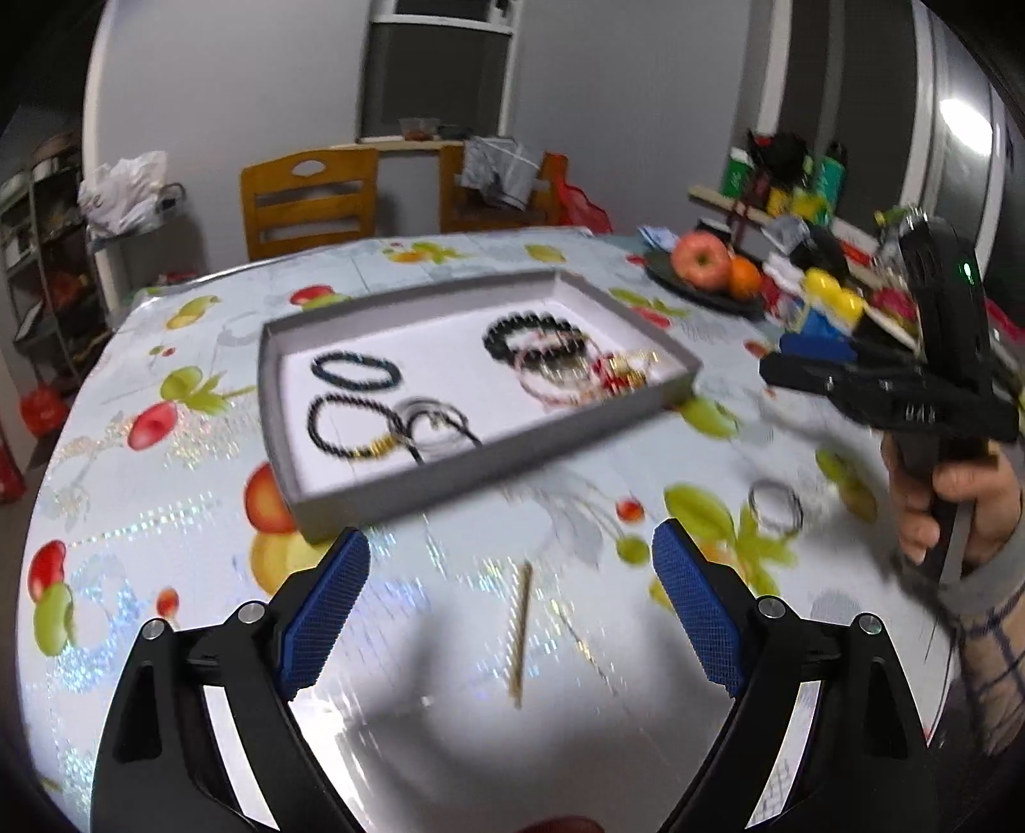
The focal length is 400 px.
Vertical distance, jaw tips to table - 5.7 cm.
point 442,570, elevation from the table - 0.0 cm.
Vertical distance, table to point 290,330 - 2.3 cm.
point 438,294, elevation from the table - 2.6 cm.
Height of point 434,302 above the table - 1.9 cm.
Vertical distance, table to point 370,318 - 1.6 cm.
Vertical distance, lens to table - 16.9 cm.
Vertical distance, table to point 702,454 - 0.0 cm.
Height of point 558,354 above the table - 1.6 cm.
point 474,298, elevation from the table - 1.7 cm.
